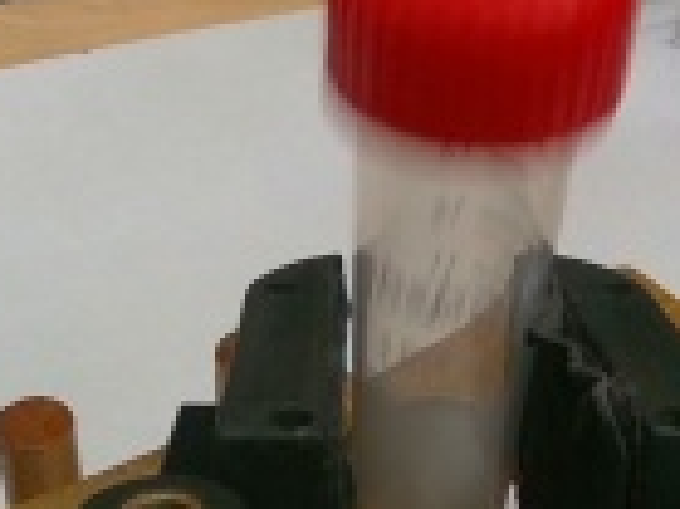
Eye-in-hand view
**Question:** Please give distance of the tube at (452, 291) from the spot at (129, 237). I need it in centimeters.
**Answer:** In the real scene, the tube at (452, 291) and the spot at (129, 237) are separated by 21.8cm, point to point.

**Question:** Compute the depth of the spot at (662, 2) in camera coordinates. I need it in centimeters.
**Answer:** The distance between the lens and the spot at (662, 2) is 44.5cm.

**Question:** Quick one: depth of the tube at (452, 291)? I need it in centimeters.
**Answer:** From the viewpoint of this photo, the tube at (452, 291) is 7.8cm away.

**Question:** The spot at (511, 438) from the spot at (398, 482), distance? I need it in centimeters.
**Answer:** Going straight from the spot at (511, 438) to the spot at (398, 482) covers 1.0cm.

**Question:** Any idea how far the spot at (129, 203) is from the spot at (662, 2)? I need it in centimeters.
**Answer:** The distance separating the spot at (129, 203) and the spot at (662, 2) is roughly 25.7cm.

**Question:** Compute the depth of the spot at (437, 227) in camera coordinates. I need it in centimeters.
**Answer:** The distance between the lens and the spot at (437, 227) is 7.6cm.

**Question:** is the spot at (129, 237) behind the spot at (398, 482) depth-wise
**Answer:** Yep.

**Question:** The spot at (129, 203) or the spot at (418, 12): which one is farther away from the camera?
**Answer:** Comparing the spot at (129, 203) with the spot at (418, 12), the object at greater depth is the spot at (129, 203).

